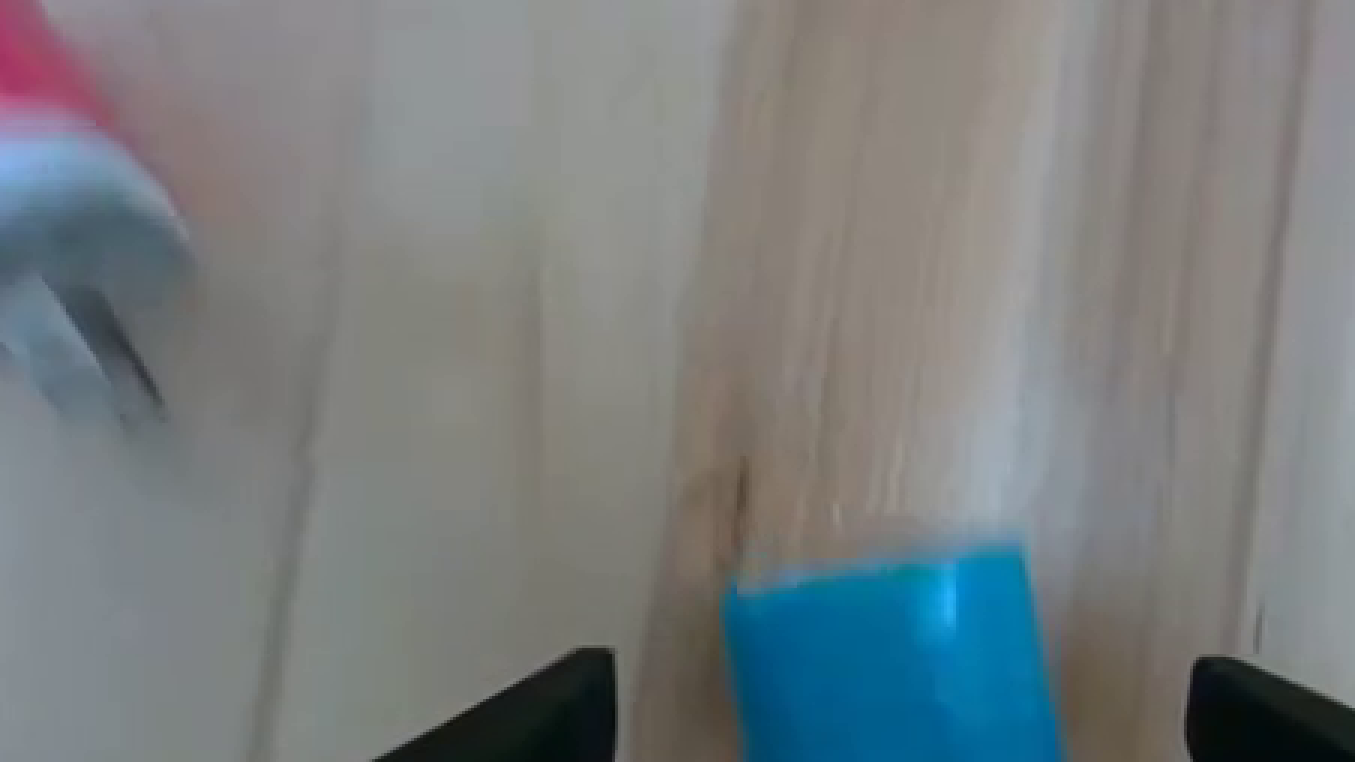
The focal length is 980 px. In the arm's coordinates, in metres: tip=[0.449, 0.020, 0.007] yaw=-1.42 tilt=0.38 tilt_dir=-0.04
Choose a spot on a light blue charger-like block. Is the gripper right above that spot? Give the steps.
Light blue charger-like block: pixel (900, 745)
Going straight down, the gripper lands at: (911, 694)
Gap right in the picture ≈ -0.003 m
Gap up in the picture ≈ -0.003 m
Picture right, in the arm's axes = (cos(yaw), sin(yaw)) = (cos(-1.42), sin(-1.42)) = (0.150, -0.989)
Picture up, in the arm's axes = (-sin(yaw), cos(yaw)) = (0.989, 0.150)
Move = gap right × picture right + gap up × picture up = -0.003 × (0.150, -0.989) + (-0.003) × (0.989, 0.150) = (-0.003, 0.003) m
Target = tip + move = (0.449, 0.020) + (-0.003, 0.003) = (0.446, 0.023) m
Length of the move = √((-0.003)² + 0.003²) = 0.004 m
Lined up (within 0.02 m)? 0.004 < 0.02, so yes
